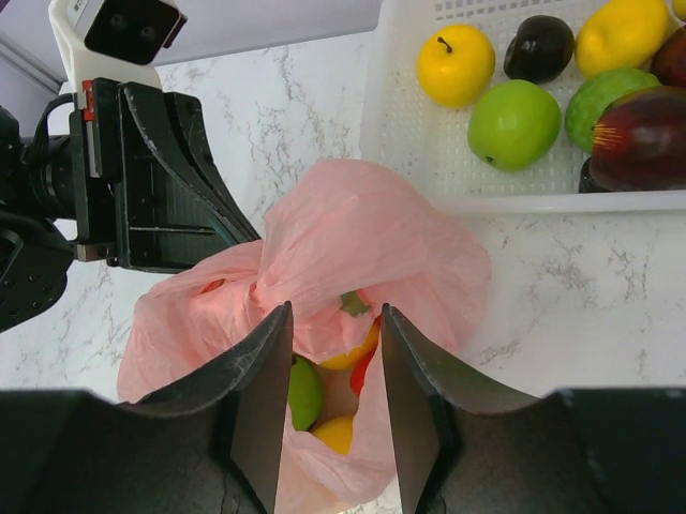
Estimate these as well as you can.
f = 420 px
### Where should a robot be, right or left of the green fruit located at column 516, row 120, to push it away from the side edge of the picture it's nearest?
right

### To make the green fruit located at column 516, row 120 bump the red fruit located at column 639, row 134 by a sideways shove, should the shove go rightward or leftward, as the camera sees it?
rightward

